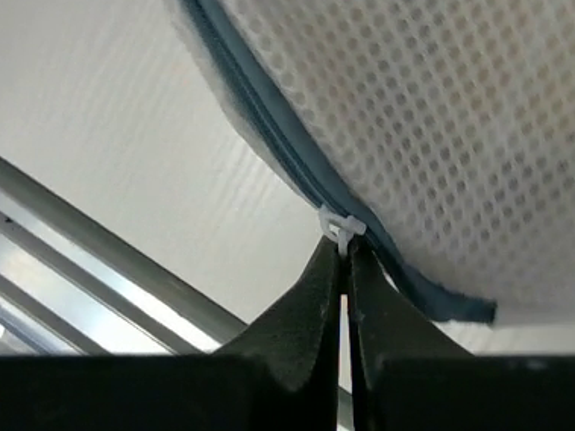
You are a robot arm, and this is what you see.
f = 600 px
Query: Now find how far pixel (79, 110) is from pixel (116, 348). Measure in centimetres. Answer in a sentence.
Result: The 3D distance between pixel (116, 348) and pixel (79, 110) comes to 11.1 centimetres.
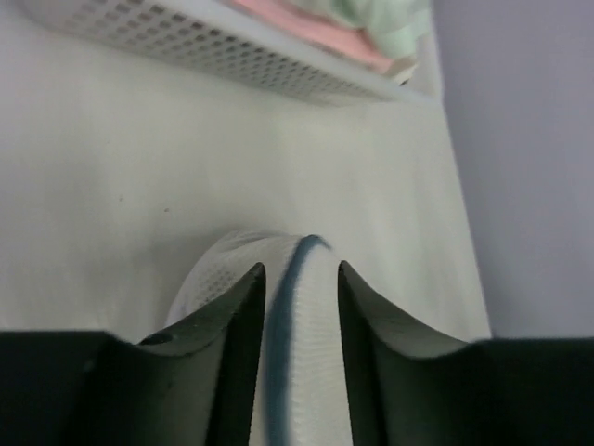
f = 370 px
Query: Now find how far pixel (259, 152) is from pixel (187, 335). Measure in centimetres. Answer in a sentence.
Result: The 3D distance between pixel (187, 335) and pixel (259, 152) comes to 24.1 centimetres.
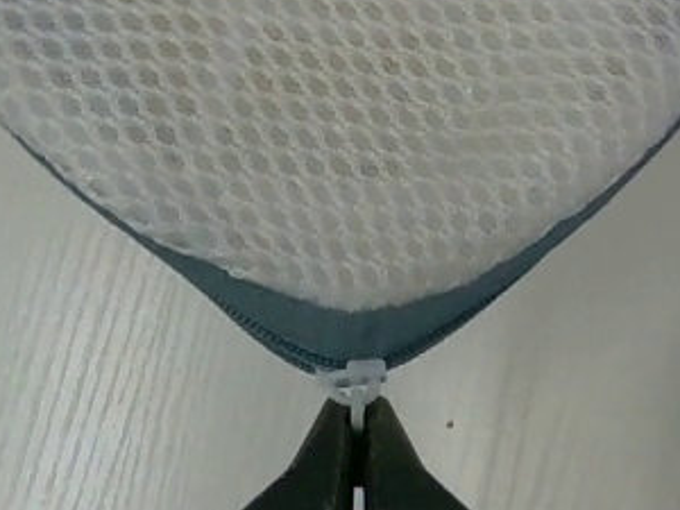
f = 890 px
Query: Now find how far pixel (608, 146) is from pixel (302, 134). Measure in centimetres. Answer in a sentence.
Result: The 3D distance between pixel (302, 134) and pixel (608, 146) comes to 4.3 centimetres.
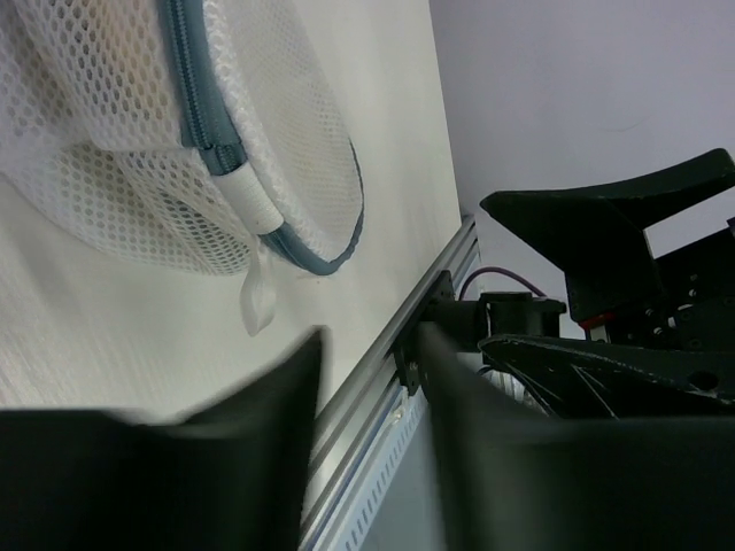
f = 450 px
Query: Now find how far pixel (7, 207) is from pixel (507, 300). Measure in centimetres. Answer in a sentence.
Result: The 3D distance between pixel (507, 300) and pixel (7, 207) comes to 42.6 centimetres.
